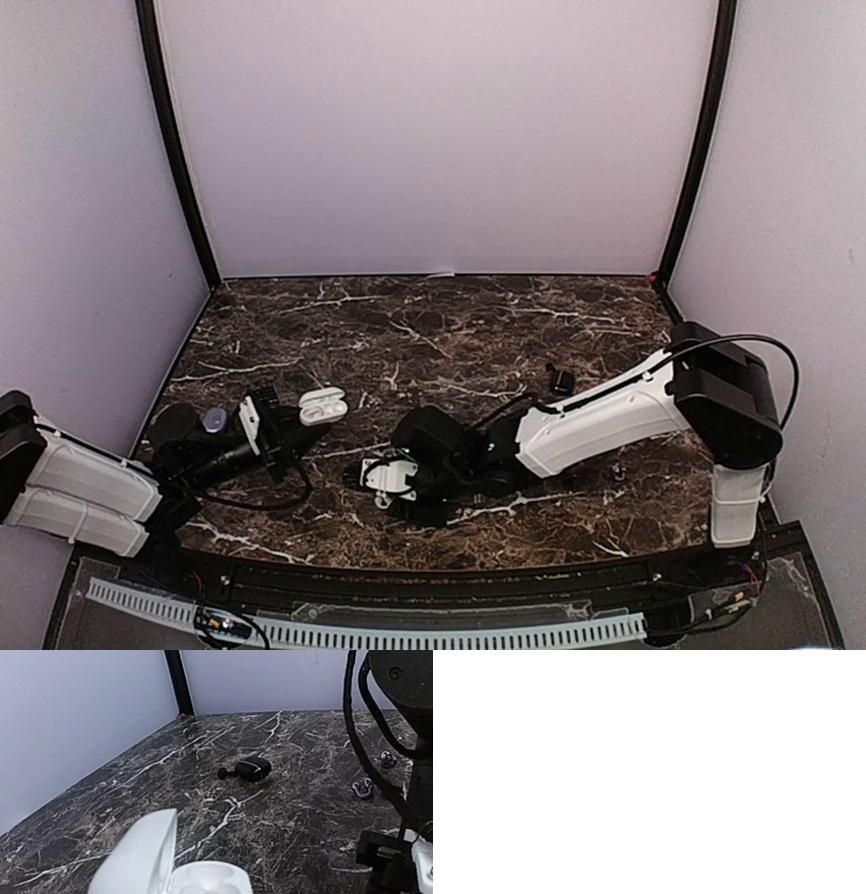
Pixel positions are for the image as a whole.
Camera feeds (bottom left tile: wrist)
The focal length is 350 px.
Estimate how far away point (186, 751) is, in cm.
69.0
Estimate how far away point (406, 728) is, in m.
0.55
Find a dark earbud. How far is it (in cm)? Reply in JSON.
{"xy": [247, 769], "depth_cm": 51.3}
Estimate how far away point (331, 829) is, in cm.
36.7
